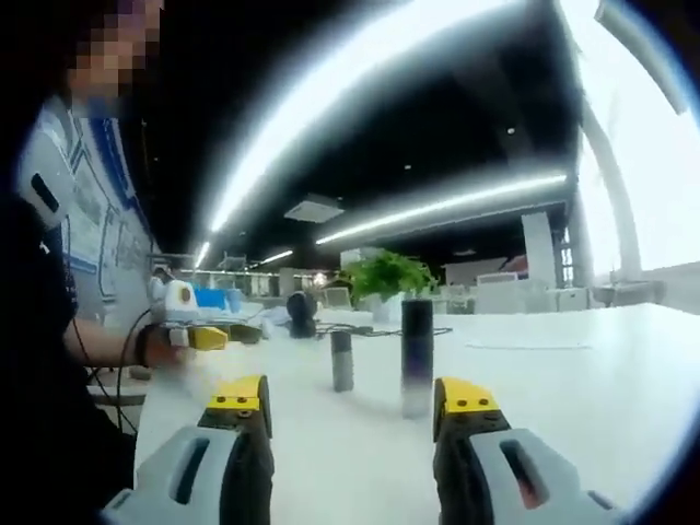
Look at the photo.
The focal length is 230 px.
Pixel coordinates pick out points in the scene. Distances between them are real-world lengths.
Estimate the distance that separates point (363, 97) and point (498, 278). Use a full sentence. The distance from point (363, 97) to point (498, 278) is 2.24 meters.
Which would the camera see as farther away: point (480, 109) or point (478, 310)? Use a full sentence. Comparing point (478, 310) and point (480, 109), the more distant object is point (480, 109).
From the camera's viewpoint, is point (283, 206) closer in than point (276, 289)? Yes.
